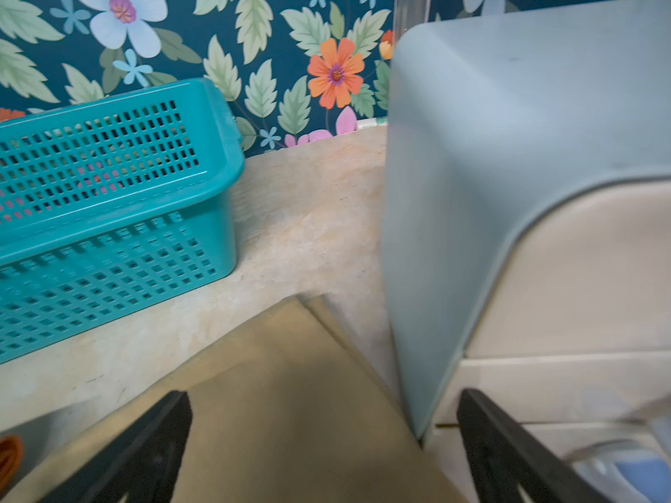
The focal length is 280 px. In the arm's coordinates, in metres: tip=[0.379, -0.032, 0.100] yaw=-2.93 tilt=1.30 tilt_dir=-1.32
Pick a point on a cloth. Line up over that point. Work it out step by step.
Cloth: at (300, 432)
Going straight down, the gripper lands at: (330, 474)
Offset right in the image ≈ -0.017 m
Offset up in the image ≈ 0.019 m
Image right, in the arm's axes = (cos(yaw), sin(yaw)) = (cos(-2.93), sin(-2.93)) = (-0.978, -0.210)
Image up, in the arm's axes = (-sin(yaw), cos(yaw)) = (0.210, -0.978)
Move = offset right × image right + offset up × image up = -0.017 × (-0.978, -0.210) + 0.019 × (0.210, -0.978) = (0.021, -0.015) m
New position = tip + move = (0.379, -0.032) + (0.021, -0.015) = (0.400, -0.047) m
Distance to move = √(0.021² + (-0.015)²) = 0.026 m
Already lined up (within 0.02 m)? 0.026 ≥ 0.02, so no
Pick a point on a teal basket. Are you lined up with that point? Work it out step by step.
Teal basket: at (104, 193)
Going straight down, the gripper lands at: (330, 474)
Offset right in the image ≈ -0.270 m
Offset up in the image ≈ 0.268 m
Image right, in the arm's axes = (cos(yaw), sin(yaw)) = (cos(-2.93), sin(-2.93)) = (-0.978, -0.210)
Image up, in the arm's axes = (-sin(yaw), cos(yaw)) = (0.210, -0.978)
Move = offset right × image right + offset up × image up = -0.270 × (-0.978, -0.210) + 0.268 × (0.210, -0.978) = (0.320, -0.205) m
New position = tip + move = (0.379, -0.032) + (0.320, -0.205) = (0.699, -0.237) m
Distance to move = √(0.320² + (-0.205)²) = 0.380 m
Lined up (within 0.02 m)? 0.380 ≥ 0.02, so no
